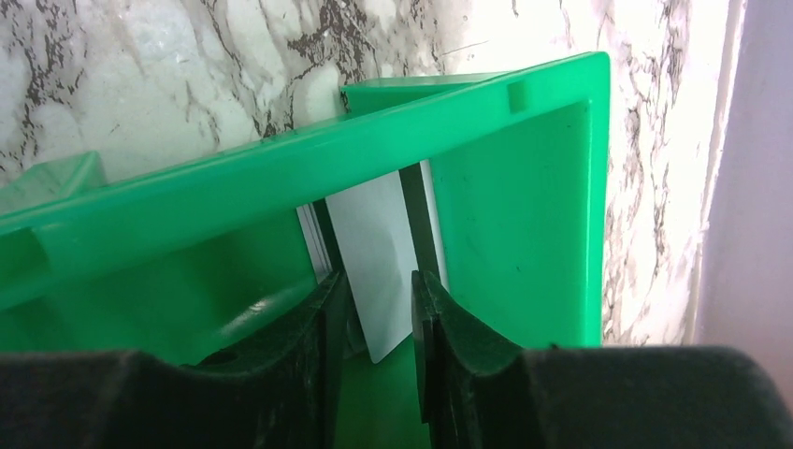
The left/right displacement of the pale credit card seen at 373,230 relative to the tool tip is 0.3 cm to the left.
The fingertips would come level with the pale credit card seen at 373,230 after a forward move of 2.1 cm.
